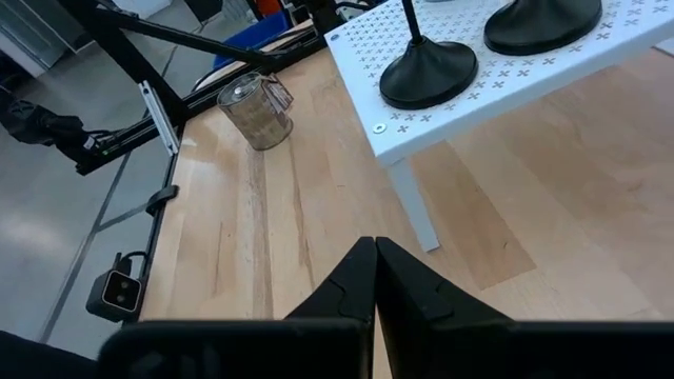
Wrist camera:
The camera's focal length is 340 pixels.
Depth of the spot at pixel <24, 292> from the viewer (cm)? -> 210.6
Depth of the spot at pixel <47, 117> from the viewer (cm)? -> 67.2
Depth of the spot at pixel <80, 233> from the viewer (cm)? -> 230.2
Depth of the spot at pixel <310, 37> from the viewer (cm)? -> 69.6
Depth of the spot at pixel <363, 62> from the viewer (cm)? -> 29.7
